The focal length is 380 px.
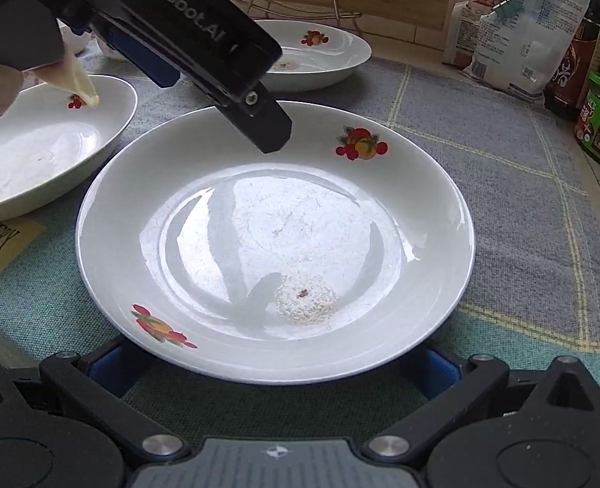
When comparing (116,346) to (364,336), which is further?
(364,336)

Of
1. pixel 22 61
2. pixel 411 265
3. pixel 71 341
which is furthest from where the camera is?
pixel 411 265

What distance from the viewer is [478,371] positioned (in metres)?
0.082

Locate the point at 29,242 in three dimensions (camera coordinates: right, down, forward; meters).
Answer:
(-0.150, -0.001, 0.176)

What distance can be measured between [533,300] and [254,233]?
14.9 cm

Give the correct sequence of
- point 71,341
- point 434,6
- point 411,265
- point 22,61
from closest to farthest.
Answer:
point 22,61 < point 71,341 < point 411,265 < point 434,6

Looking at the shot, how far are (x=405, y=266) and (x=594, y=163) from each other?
0.944ft

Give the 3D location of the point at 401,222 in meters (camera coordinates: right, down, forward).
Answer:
(0.052, -0.011, 0.192)

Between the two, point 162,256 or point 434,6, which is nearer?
point 162,256

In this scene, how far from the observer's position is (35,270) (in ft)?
0.537

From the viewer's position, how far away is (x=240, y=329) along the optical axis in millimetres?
148

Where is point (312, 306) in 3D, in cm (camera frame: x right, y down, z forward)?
(0.5, 2.6, 15.9)

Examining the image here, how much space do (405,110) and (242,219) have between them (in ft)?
0.630

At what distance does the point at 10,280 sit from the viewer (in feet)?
0.516

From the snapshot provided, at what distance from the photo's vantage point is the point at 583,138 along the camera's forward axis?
30.5 centimetres

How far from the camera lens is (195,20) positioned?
0.083m

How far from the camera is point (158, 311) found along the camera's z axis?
142 millimetres

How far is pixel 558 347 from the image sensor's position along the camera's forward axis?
0.153 meters

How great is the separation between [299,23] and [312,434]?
0.410 metres

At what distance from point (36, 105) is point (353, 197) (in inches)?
10.81

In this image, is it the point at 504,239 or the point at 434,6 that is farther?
the point at 434,6

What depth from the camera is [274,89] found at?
29.0 centimetres

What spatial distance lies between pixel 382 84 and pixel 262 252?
0.247 meters
